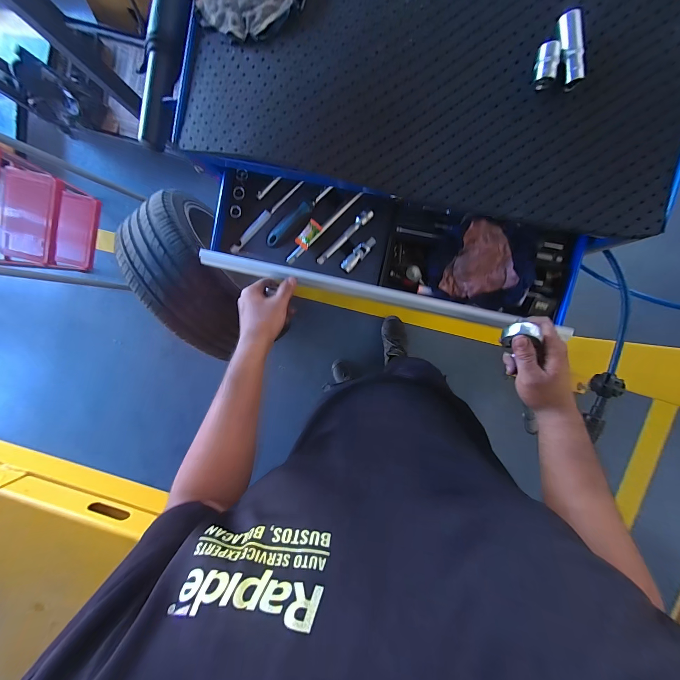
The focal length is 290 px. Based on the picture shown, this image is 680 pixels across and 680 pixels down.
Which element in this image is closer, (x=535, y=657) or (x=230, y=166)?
(x=535, y=657)

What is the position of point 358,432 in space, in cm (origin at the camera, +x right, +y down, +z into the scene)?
(2.0, 10.1, 31.8)

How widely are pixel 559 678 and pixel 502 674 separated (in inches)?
1.07

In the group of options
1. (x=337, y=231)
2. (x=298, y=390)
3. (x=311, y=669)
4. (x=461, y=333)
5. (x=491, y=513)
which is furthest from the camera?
(x=298, y=390)

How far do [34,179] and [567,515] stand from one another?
1.80m

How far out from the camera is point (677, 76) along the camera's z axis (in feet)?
1.18

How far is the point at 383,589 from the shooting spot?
16.8 cm

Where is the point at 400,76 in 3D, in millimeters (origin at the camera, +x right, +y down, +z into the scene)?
(81, -355, 392)

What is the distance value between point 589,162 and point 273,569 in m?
0.55

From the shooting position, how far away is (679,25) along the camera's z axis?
0.36 m

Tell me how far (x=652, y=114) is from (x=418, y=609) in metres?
0.59

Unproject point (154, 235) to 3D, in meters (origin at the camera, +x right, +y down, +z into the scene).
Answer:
(-0.523, -0.296, 0.823)

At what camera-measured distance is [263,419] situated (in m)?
1.33

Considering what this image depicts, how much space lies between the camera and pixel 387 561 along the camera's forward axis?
18.0 centimetres

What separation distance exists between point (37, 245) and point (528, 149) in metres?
1.53

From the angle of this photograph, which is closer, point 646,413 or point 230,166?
point 230,166

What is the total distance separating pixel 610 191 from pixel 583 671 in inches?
18.72

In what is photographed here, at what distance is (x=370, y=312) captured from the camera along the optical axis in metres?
1.35

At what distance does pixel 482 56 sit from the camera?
1.274 feet

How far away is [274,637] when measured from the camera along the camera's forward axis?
0.492ft

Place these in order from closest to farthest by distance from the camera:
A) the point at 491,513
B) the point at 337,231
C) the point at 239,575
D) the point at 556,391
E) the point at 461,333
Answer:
the point at 239,575 < the point at 491,513 < the point at 556,391 < the point at 337,231 < the point at 461,333

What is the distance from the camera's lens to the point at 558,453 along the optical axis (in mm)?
371

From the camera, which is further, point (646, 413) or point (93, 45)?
point (93, 45)
